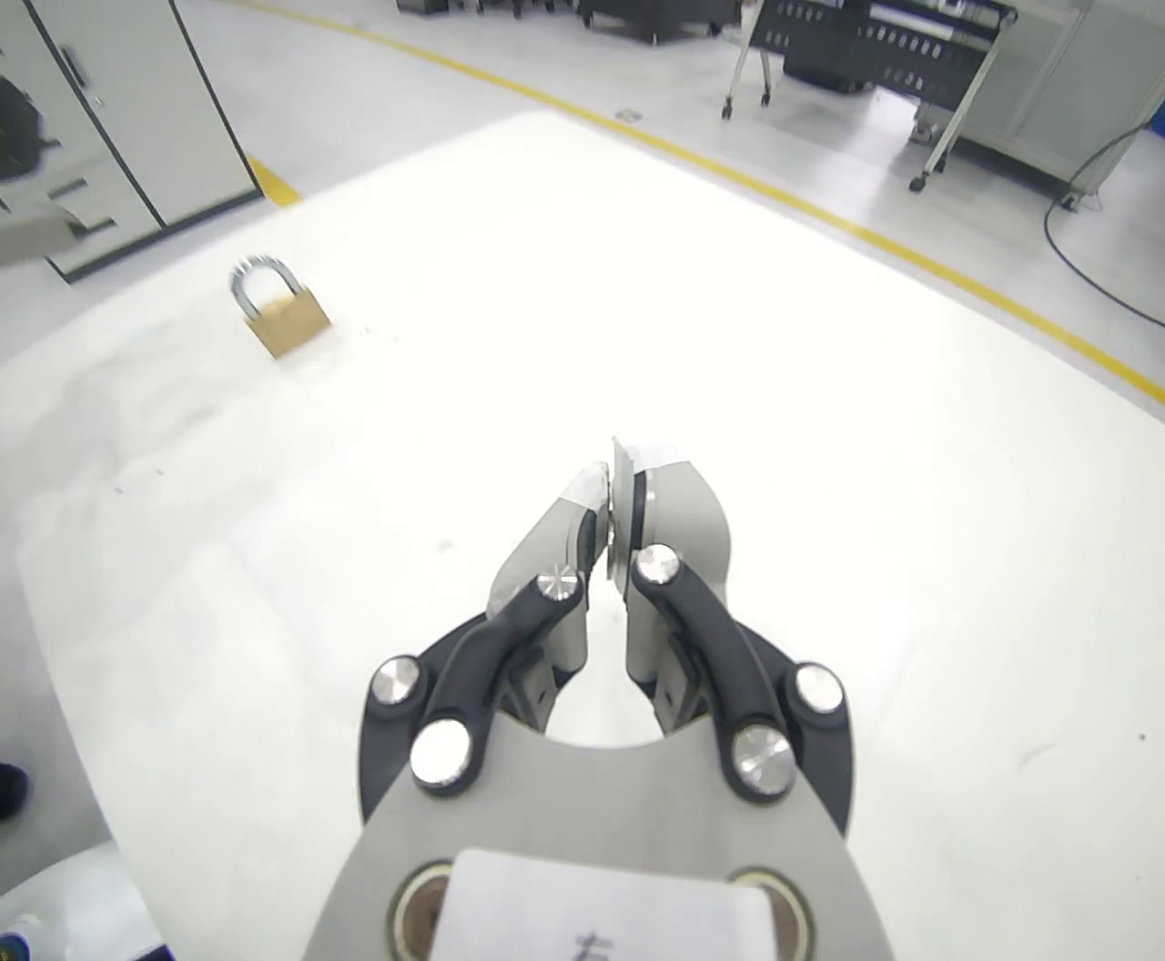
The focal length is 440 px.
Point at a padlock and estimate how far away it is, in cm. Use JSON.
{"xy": [285, 325], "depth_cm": 28.4}
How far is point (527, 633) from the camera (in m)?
0.08
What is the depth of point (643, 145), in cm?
208.0
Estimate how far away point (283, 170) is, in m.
1.86
